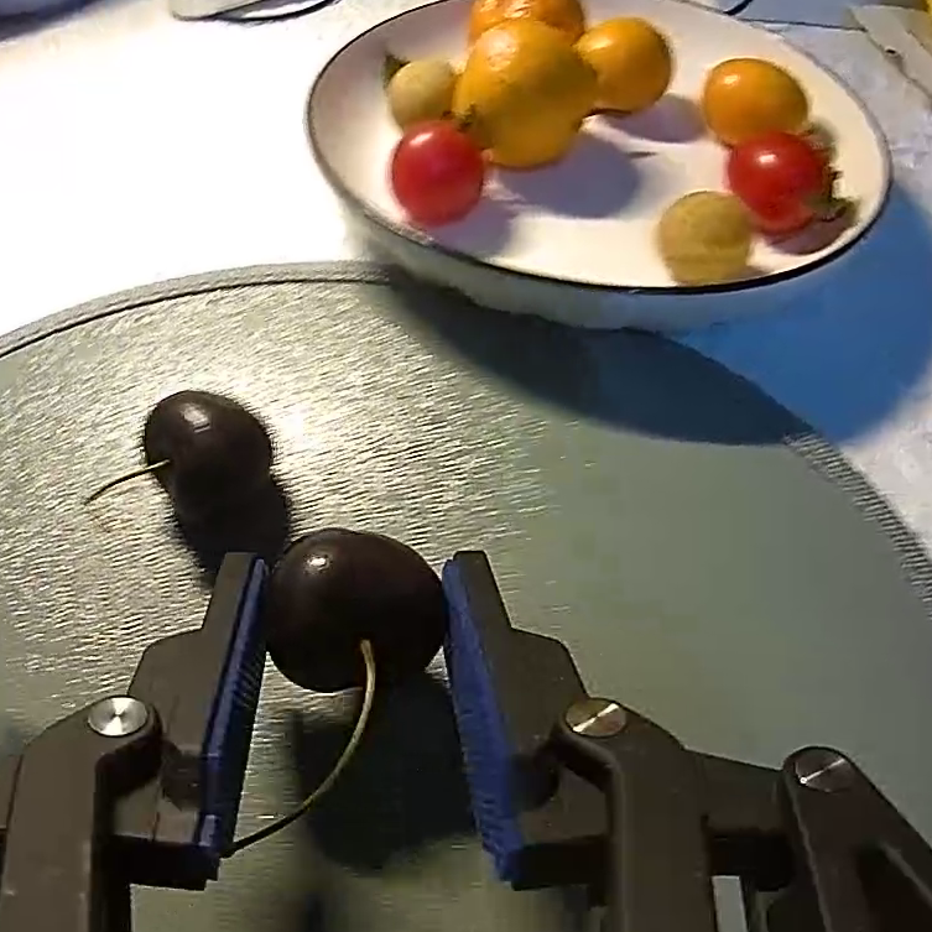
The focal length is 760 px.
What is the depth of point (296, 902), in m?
0.11
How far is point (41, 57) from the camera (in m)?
0.34
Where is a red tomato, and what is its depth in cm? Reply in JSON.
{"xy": [435, 165], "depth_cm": 19.5}
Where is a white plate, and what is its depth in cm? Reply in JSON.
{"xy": [558, 243], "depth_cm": 20.0}
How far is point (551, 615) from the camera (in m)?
0.14
